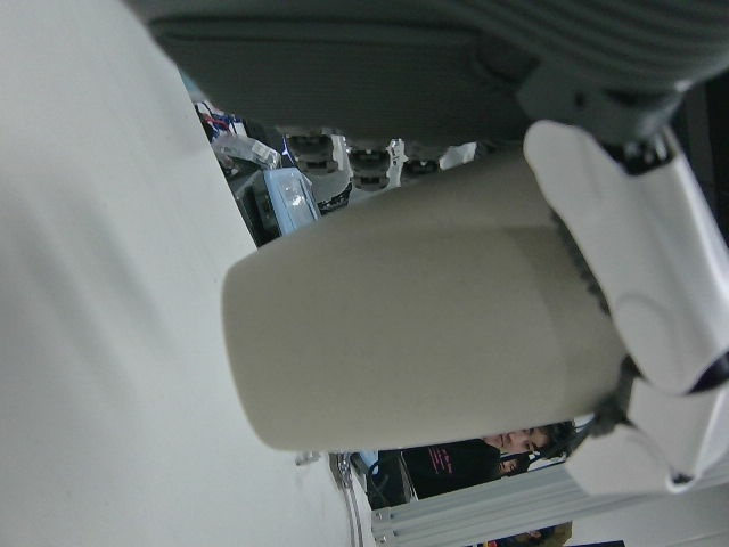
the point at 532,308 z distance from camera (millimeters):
107
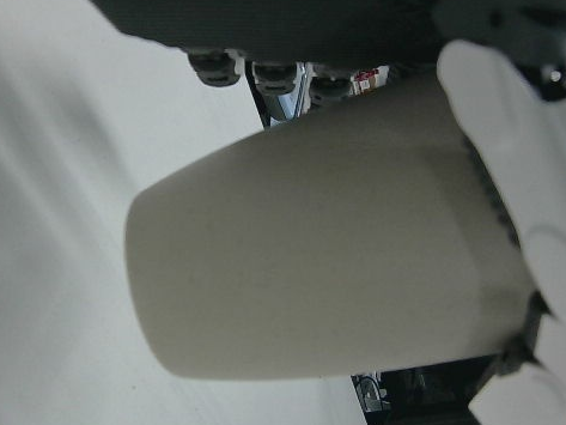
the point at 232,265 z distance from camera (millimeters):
122
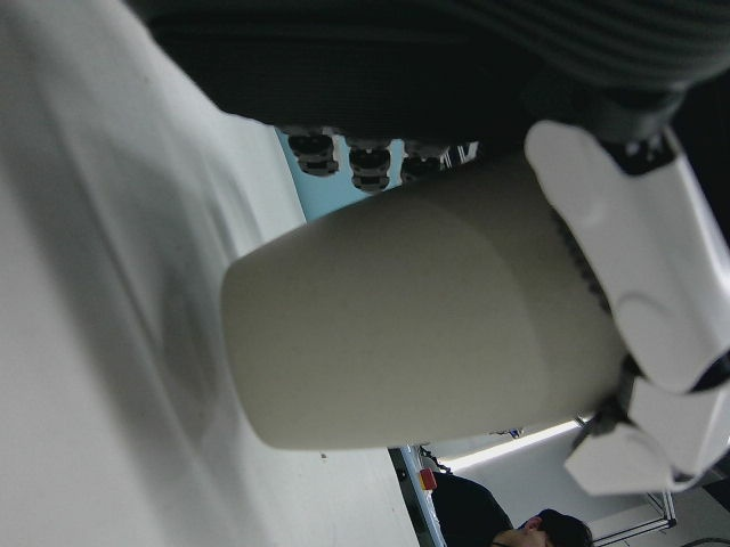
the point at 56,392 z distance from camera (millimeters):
84
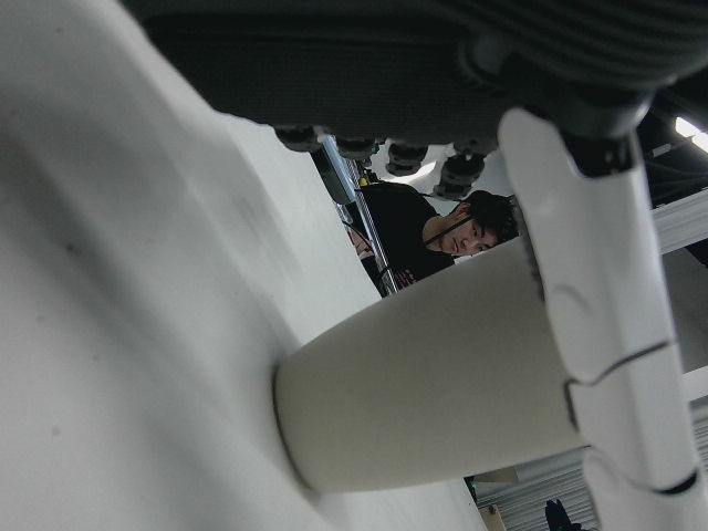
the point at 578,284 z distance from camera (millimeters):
92
